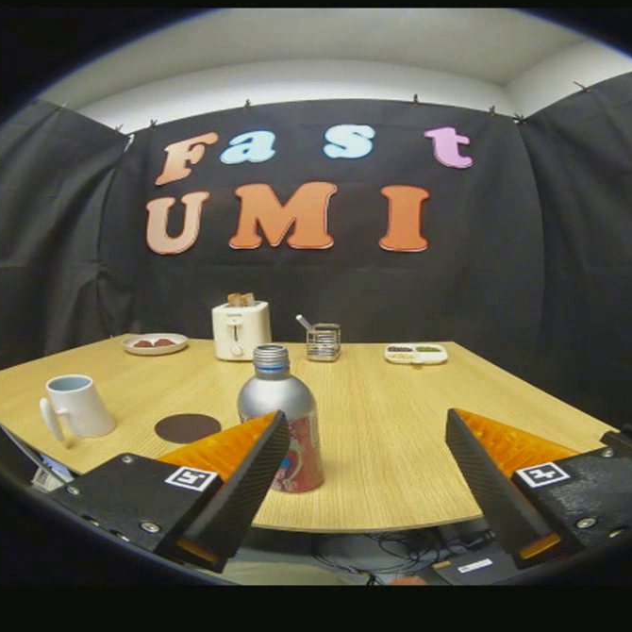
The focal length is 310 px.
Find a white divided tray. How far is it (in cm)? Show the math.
Pixel: (415, 354)
Opposite edges: (384, 354), (447, 354)
Apparent size = 447 - 384 = 63 px
Physical size: about 15.7 cm
Distance from the camera = focal length * physical size / apparent size = 310 * 15.7 / 63 = 77.3 cm
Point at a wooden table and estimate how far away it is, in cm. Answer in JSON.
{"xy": [405, 447], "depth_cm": 34.0}
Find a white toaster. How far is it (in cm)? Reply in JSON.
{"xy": [241, 327], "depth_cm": 69.8}
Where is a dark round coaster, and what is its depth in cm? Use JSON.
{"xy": [187, 427], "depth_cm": 35.6}
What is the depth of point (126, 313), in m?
0.93
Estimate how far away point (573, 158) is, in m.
0.73
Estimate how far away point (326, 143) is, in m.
0.95
